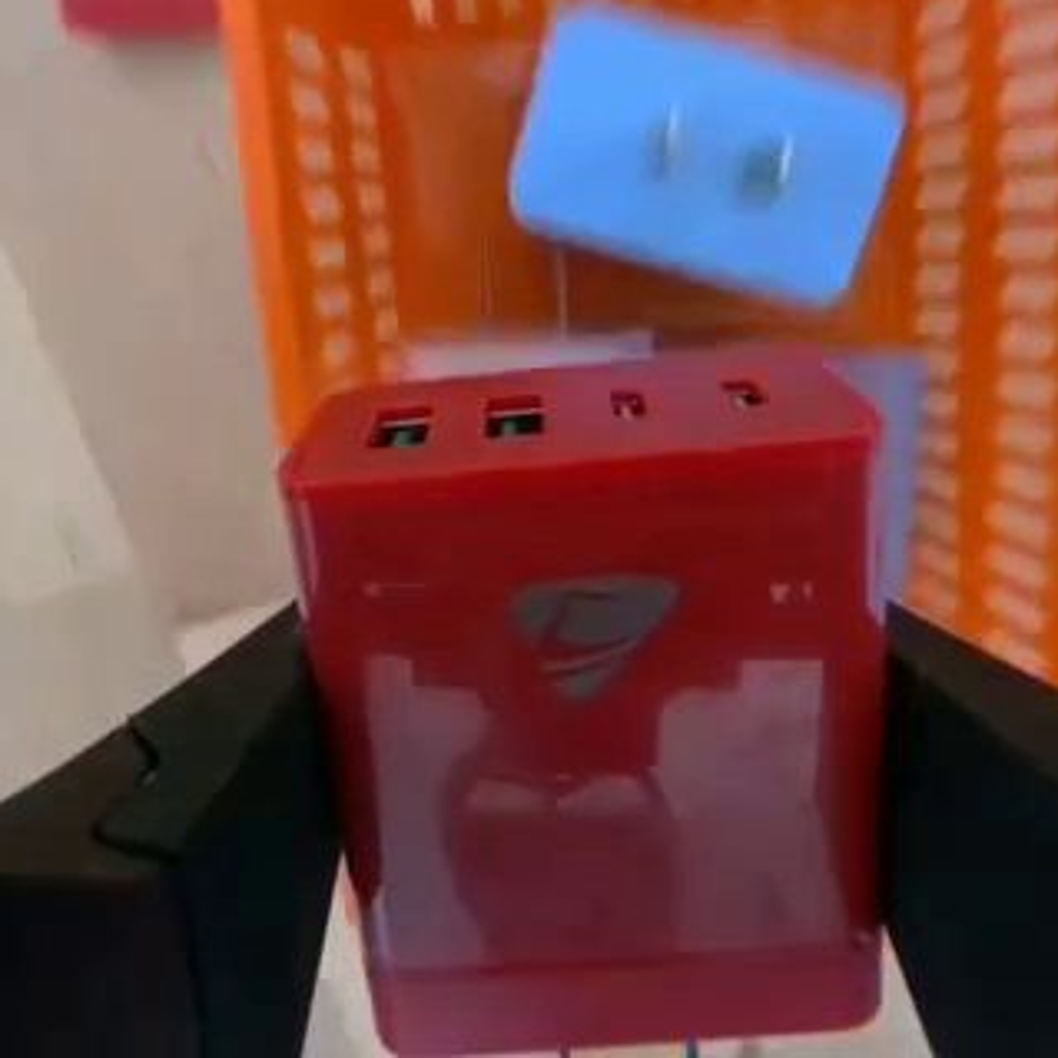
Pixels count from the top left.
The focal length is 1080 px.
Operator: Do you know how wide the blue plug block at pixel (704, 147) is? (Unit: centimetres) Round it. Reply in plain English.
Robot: I'd put it at 3 cm.
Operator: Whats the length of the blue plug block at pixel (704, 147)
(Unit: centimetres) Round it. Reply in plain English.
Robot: Looks like 5 cm.
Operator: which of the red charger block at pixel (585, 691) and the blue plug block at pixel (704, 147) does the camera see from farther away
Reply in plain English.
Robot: The blue plug block, I'd say.
